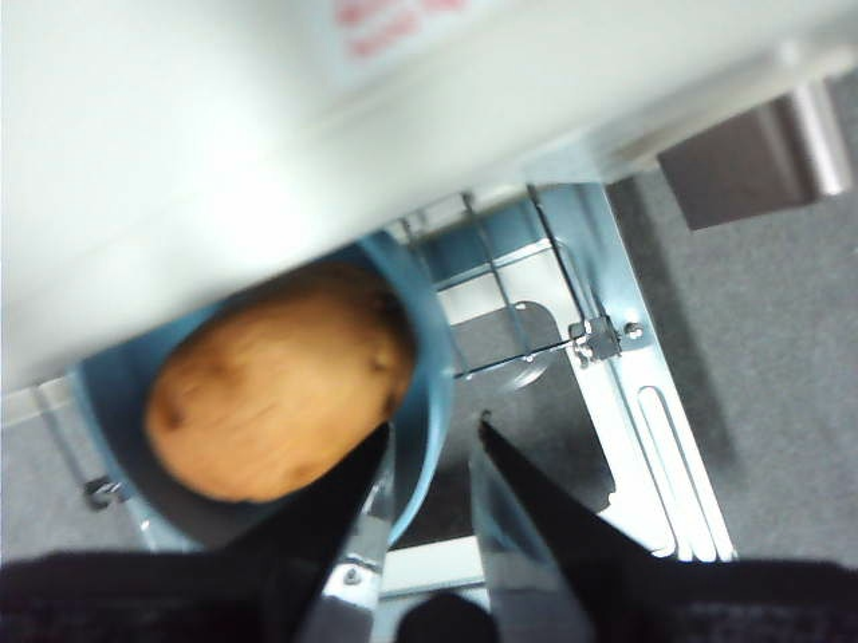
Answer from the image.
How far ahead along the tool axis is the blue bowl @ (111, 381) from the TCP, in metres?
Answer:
0.052 metres or so.
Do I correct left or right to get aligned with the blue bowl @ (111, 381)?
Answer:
For the blue bowl @ (111, 381), it's left.
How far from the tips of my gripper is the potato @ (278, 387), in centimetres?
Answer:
Roughly 4.2 centimetres.
